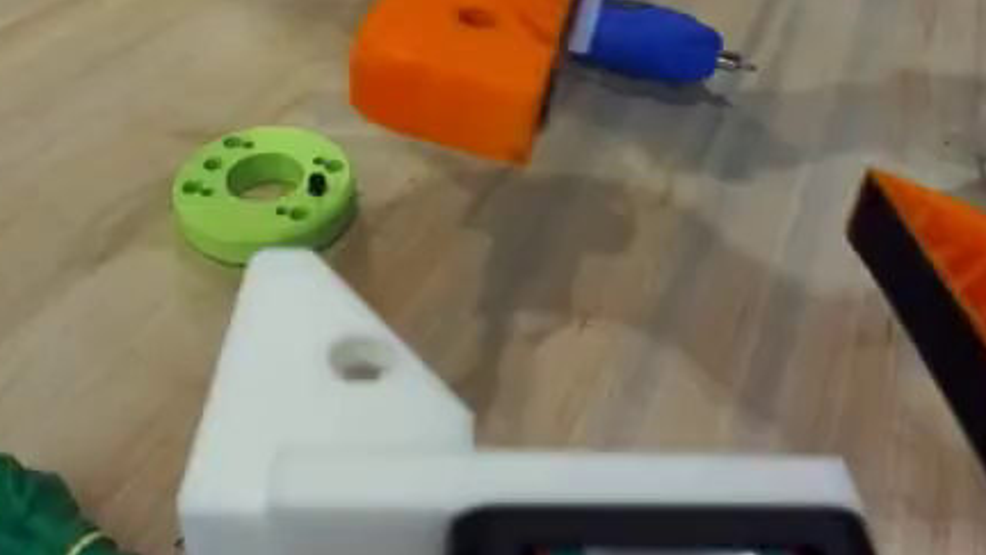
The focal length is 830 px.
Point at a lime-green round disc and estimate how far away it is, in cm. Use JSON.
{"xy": [240, 218], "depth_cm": 38.8}
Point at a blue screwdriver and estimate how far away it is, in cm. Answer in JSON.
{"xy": [656, 44], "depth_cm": 51.1}
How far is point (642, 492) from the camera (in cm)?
9.8
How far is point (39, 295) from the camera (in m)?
0.371
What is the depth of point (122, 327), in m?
0.359
